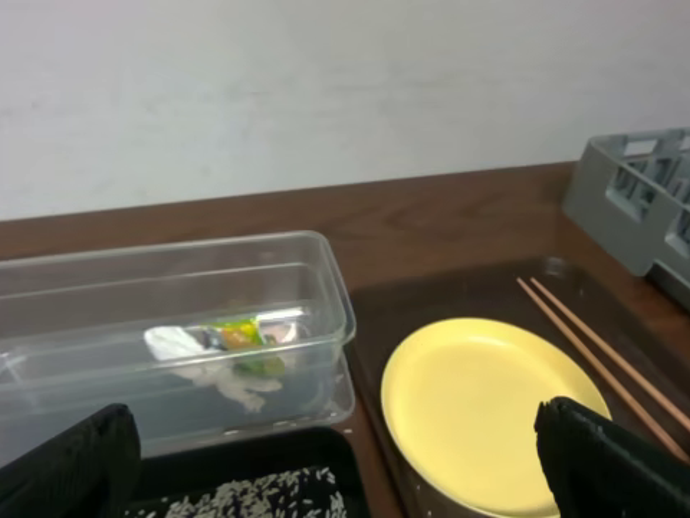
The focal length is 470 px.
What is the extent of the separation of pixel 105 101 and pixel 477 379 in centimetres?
49.7

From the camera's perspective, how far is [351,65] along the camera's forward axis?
22.80 inches

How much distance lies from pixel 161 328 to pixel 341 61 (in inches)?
14.97

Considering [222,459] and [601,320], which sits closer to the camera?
[222,459]

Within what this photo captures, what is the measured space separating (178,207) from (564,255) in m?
0.492

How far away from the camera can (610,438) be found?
0.237ft

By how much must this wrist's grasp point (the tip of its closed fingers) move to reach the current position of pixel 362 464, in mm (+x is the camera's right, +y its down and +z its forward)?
(17, 123, 261)

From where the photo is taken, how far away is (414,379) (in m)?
0.414

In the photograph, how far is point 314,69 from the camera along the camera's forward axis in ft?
1.869

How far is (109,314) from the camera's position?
0.413 m

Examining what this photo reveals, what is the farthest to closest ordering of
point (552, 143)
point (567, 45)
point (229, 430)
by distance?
point (552, 143), point (567, 45), point (229, 430)

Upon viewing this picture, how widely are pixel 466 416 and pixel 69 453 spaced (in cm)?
36.2

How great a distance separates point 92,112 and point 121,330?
267 mm

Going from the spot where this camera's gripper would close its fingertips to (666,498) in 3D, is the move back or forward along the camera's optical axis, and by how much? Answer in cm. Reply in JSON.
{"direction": "back", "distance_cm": 3.5}

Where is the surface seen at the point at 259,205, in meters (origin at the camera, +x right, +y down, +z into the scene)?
(-0.115, -0.072, 0.627)

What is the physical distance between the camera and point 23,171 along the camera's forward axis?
0.543 m

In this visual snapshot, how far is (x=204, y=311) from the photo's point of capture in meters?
0.440

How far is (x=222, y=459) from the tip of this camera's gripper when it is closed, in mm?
268

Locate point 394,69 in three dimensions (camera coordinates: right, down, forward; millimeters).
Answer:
(63, -241, 597)

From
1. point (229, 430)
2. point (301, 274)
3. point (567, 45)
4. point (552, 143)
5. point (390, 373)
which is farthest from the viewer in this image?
point (552, 143)

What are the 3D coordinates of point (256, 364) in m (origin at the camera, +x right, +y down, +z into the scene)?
(-0.061, 0.073, 0.320)

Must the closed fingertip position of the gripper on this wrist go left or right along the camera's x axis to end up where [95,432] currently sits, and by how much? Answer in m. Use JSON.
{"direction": "left", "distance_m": 0.041}

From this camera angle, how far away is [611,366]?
1.443 feet

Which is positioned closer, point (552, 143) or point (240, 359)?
point (240, 359)

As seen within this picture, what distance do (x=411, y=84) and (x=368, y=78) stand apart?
6.1 cm

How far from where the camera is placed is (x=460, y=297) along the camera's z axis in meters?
0.504
